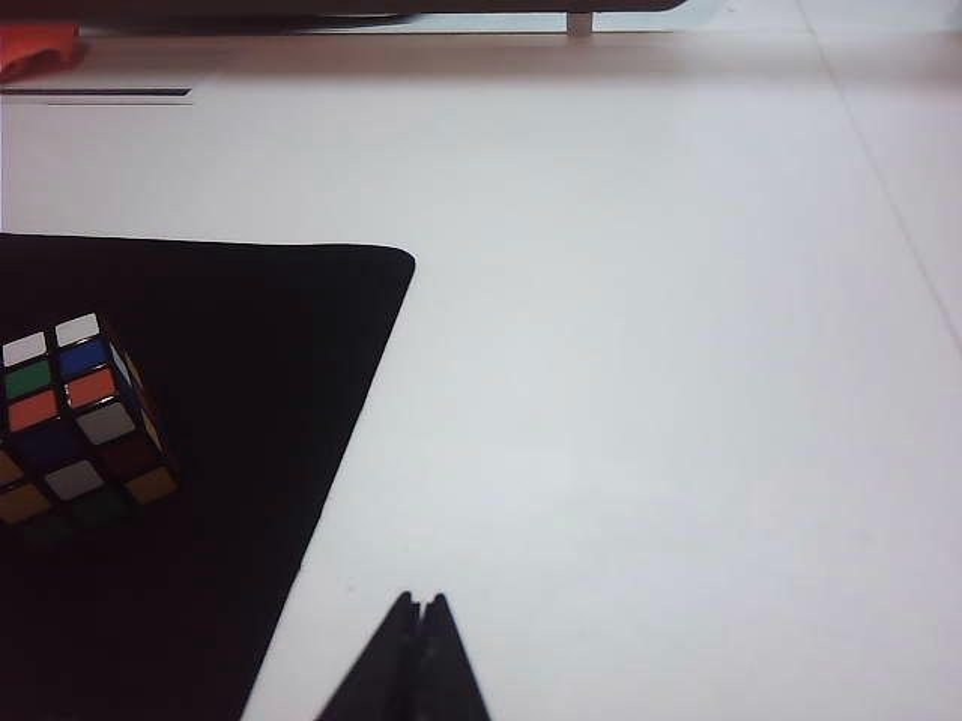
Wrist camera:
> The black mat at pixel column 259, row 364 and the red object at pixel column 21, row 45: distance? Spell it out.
five hundred thirty-one millimetres
